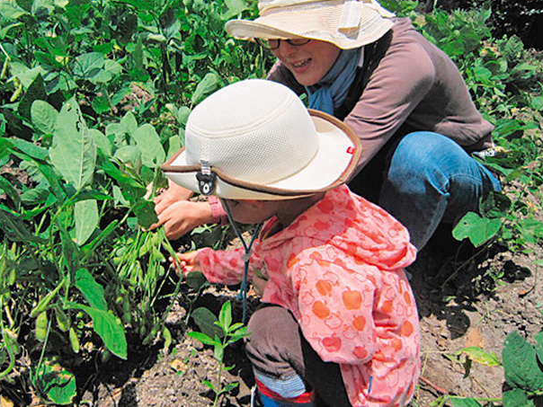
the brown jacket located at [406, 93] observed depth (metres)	1.44
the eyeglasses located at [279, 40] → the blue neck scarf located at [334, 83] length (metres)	0.14
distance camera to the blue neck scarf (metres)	1.52
